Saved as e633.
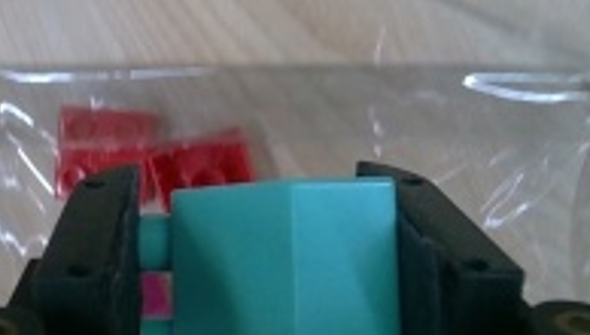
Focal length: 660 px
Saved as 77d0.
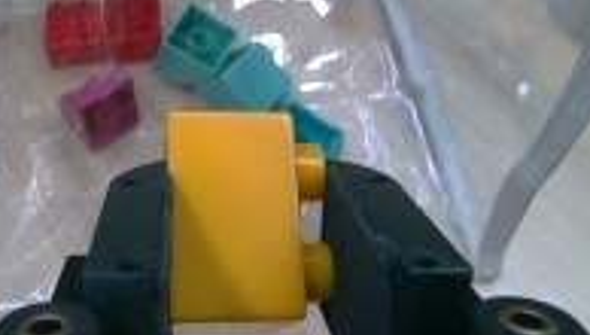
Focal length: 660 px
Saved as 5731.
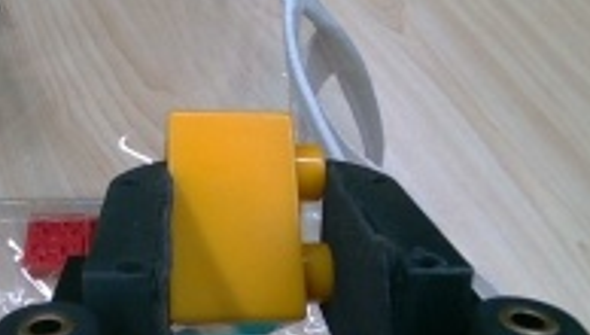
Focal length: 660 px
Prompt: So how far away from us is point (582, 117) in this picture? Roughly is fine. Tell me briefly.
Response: 0.44 m, roughly.

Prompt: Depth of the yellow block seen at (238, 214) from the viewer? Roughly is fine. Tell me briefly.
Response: Somewhere near 0.10 m.

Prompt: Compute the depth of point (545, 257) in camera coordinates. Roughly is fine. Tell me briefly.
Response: Depth: 0.39 m.

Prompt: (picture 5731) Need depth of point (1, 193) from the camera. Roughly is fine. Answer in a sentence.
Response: I'd say 0.37 m.

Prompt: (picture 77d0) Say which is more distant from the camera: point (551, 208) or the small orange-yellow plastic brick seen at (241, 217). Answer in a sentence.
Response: Point (551, 208) is farther.

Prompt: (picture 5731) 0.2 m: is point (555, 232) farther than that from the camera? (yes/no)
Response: Yes

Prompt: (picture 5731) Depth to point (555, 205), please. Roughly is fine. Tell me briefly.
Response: Around 0.41 m.

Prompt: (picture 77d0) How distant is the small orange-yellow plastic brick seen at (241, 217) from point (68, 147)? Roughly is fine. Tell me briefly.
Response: 0.26 m or so.

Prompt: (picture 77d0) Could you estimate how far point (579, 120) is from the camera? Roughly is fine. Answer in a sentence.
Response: It's about 0.20 m away.

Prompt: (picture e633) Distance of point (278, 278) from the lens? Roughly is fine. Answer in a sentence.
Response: The depth is 0.09 m.

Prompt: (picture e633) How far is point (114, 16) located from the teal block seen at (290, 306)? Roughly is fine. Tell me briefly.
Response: Straight line: 0.17 m.

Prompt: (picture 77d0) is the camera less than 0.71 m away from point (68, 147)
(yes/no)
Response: Yes

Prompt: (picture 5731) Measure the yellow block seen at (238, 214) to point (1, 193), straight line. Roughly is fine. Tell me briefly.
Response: Close to 0.32 m.

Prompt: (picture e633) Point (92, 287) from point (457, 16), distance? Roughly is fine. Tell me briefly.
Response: Somewhere around 0.19 m.

